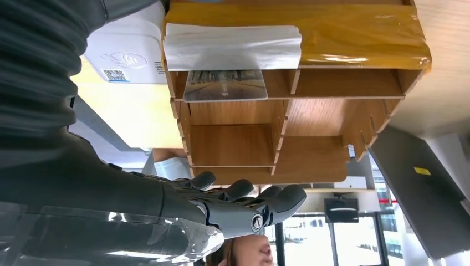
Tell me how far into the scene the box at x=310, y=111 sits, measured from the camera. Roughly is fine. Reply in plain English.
The box at x=310, y=111 sits 278 millimeters from the camera.
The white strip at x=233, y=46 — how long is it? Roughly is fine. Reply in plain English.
In the real world, the longest dimension of the white strip at x=233, y=46 is about 93 millimeters.
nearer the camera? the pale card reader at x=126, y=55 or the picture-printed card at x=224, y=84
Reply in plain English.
Comparing how far the pale card reader at x=126, y=55 and the picture-printed card at x=224, y=84 are from the camera, the nearer is the picture-printed card.
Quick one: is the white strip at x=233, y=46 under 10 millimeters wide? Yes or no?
No.
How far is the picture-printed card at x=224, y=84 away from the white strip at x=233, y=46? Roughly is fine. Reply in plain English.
The Euclidean distance from the picture-printed card at x=224, y=84 to the white strip at x=233, y=46 measures 26 millimeters.
